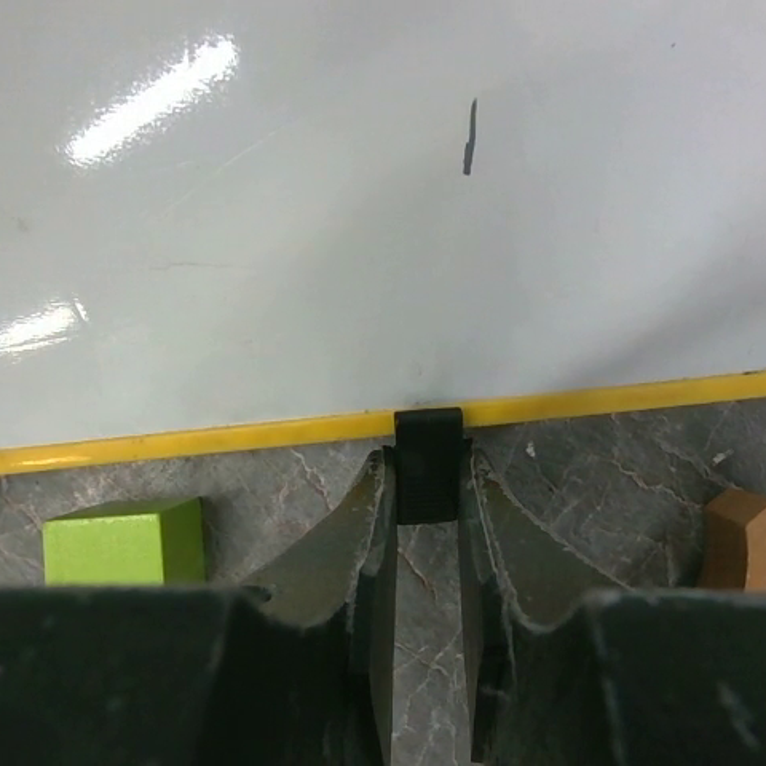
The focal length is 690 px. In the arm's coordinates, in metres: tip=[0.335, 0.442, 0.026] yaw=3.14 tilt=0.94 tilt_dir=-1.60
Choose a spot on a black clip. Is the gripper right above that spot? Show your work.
Black clip: pixel (431, 439)
Spot straight below the gripper: (431, 462)
Gap right in the picture ≈ 0.000 m
Gap up in the picture ≈ 0.005 m
Picture right, in the arm's axes = (cos(yaw), sin(yaw)) = (cos(3.14), sin(3.14)) = (-1.000, 0.002)
Picture up, in the arm's axes = (-sin(yaw), cos(yaw)) = (-0.002, -1.000)
Move = gap right × picture right + gap up × picture up = 0.000 × (-1.000, 0.002) + 0.005 × (-0.002, -1.000) = (0.000, -0.005) m
Target = tip + move = (0.335, 0.442) + (0.000, -0.005) = (0.335, 0.437) m
Length of the move = √(0.000² + (-0.005)²) = 0.005 m
Lined up (within 0.02 m)? 0.005 < 0.02, so yes
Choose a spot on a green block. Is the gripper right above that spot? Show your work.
Green block: pixel (125, 544)
Spot straight below the gripper: (431, 462)
Gap right in the picture ≈ -0.063 m
Gap up in the picture ≈ -0.016 m
Picture right, in the arm's axes = (cos(yaw), sin(yaw)) = (cos(3.14), sin(3.14)) = (-1.000, 0.002)
Picture up, in the arm's axes = (-sin(yaw), cos(yaw)) = (-0.002, -1.000)
Move = gap right × picture right + gap up × picture up = -0.063 × (-1.000, 0.002) + (-0.016) × (-0.002, -1.000) = (0.063, 0.016) m
Target = tip + move = (0.335, 0.442) + (0.063, 0.016) = (0.398, 0.458) m
Length of the move = √(0.063² + 0.016²) = 0.065 m
Lined up (within 0.02 m)? 0.065 ≥ 0.02, so no
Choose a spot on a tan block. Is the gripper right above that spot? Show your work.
Tan block: pixel (755, 544)
Spot straight below the gripper: (431, 462)
Gap right in the picture ≈ 0.066 m
Gap up in the picture ≈ -0.017 m
Picture right, in the arm's axes = (cos(yaw), sin(yaw)) = (cos(3.14), sin(3.14)) = (-1.000, 0.002)
Picture up, in the arm's axes = (-sin(yaw), cos(yaw)) = (-0.002, -1.000)
Move = gap right × picture right + gap up × picture up = 0.066 × (-1.000, 0.002) + (-0.017) × (-0.002, -1.000) = (-0.066, 0.017) m
Target = tip + move = (0.335, 0.442) + (-0.066, 0.017) = (0.269, 0.459) m
Length of the move = √((-0.066)² + 0.017²) = 0.068 m
Lined up (within 0.02 m)? 0.068 ≥ 0.02, so no
